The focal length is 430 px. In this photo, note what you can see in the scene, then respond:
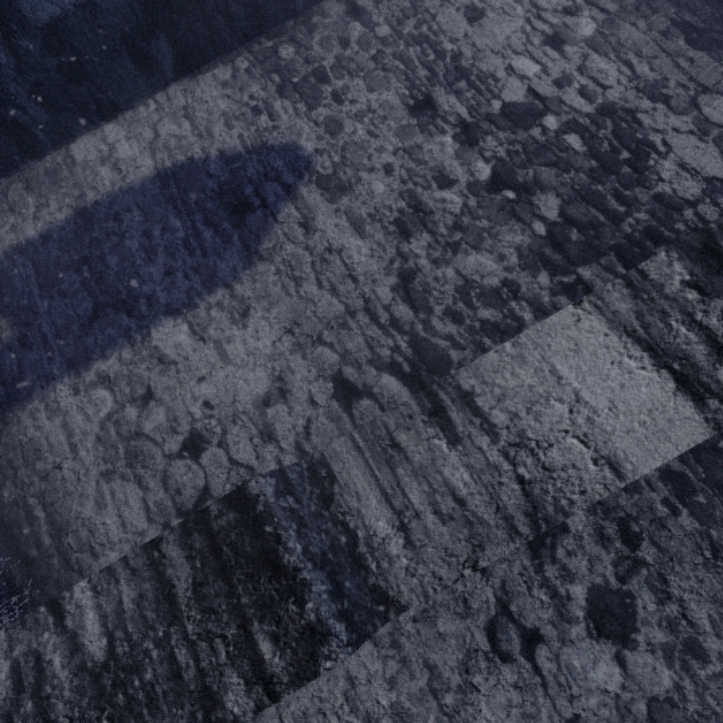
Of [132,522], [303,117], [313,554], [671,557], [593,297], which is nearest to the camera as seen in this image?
[313,554]

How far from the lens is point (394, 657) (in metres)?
2.24

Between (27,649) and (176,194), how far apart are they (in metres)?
3.10

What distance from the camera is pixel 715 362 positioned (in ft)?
4.93

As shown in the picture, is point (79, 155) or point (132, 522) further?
point (79, 155)

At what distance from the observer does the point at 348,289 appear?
2985 mm

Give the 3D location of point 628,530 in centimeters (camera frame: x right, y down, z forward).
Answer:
(145, 92, 231)

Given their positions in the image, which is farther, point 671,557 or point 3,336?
point 3,336

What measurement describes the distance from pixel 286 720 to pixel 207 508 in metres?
1.64

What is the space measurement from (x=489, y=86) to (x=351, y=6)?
4.96 feet

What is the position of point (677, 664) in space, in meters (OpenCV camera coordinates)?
(1.58, 1.51, 2.09)

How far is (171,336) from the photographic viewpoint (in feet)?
9.94

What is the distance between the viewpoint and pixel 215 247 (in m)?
3.23

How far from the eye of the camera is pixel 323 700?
2206 millimetres

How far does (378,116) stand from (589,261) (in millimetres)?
1933

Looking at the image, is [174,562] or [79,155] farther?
[79,155]

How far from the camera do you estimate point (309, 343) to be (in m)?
2.89

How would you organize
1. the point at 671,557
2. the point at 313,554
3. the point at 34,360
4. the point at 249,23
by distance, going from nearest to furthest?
1. the point at 313,554
2. the point at 671,557
3. the point at 34,360
4. the point at 249,23

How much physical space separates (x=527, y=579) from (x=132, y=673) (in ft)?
6.29

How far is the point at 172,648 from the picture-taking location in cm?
126

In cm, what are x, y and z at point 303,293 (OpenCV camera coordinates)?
(-41, -47, 302)

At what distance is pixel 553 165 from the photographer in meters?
3.11

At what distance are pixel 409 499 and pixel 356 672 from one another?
4.70 ft
